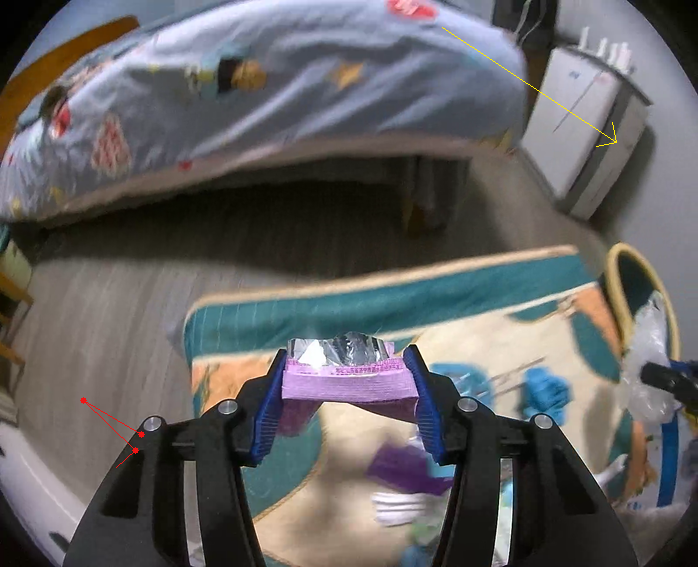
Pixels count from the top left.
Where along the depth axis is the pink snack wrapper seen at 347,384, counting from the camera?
Roughly 0.089 metres
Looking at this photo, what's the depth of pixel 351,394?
Roughly 0.087 metres
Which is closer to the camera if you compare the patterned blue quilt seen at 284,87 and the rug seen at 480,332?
The rug
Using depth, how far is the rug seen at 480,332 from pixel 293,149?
Roughly 0.354 metres
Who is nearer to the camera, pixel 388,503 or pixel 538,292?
Pixel 388,503
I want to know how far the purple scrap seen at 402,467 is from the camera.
Roughly 0.158 metres
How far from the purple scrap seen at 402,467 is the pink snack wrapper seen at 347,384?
Roughly 0.122 metres
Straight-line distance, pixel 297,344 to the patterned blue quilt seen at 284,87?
Roughly 0.385 metres
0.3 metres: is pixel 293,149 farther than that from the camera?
Yes
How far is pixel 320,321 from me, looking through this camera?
Roughly 0.235 metres
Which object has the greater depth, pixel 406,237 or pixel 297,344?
Pixel 406,237
